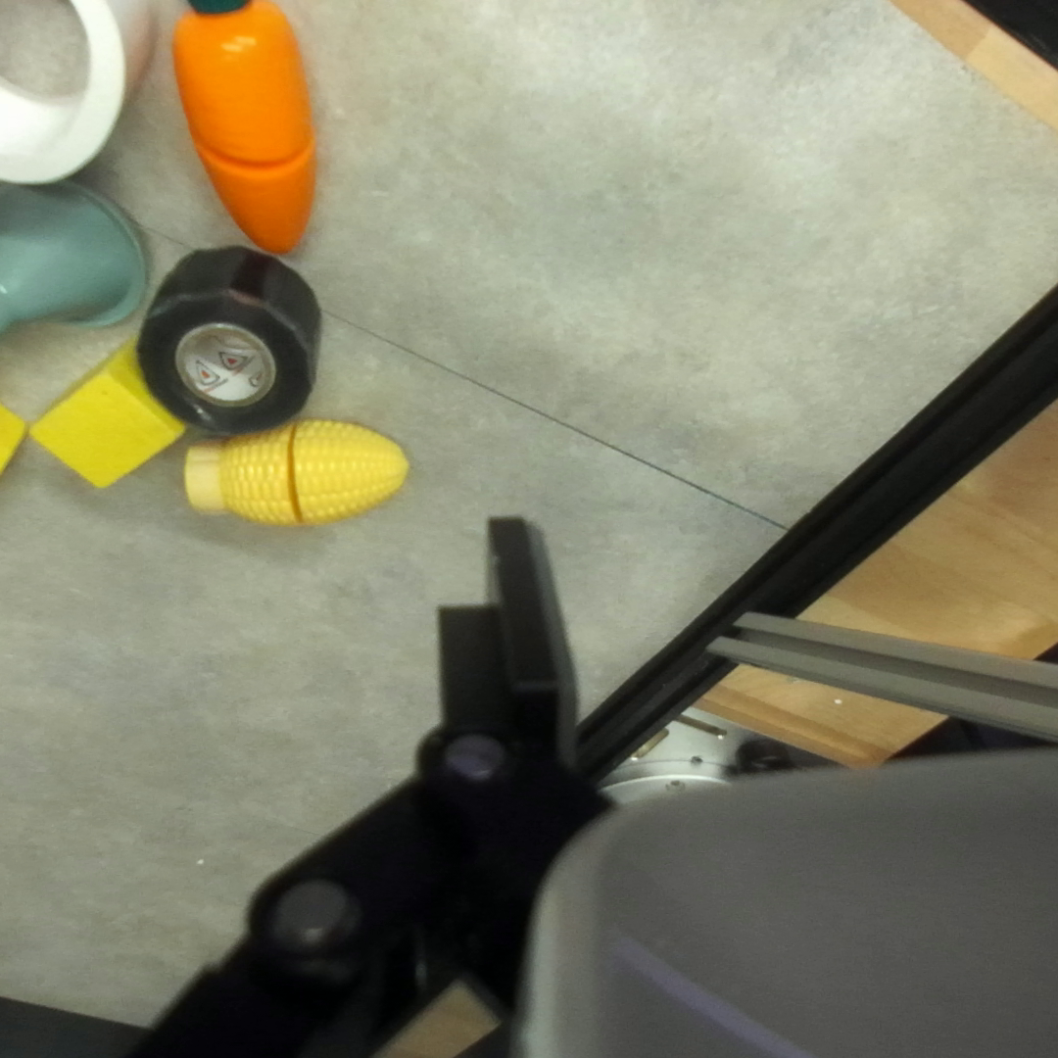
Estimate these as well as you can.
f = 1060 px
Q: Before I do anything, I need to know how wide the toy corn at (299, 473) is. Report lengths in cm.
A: approx. 3.6 centimetres
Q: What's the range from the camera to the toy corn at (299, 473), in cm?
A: approx. 36.2 centimetres
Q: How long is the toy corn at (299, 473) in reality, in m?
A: approx. 0.079 metres
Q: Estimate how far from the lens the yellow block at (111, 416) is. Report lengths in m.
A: approx. 0.349 metres
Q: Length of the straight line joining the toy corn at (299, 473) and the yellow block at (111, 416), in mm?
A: approx. 64 millimetres
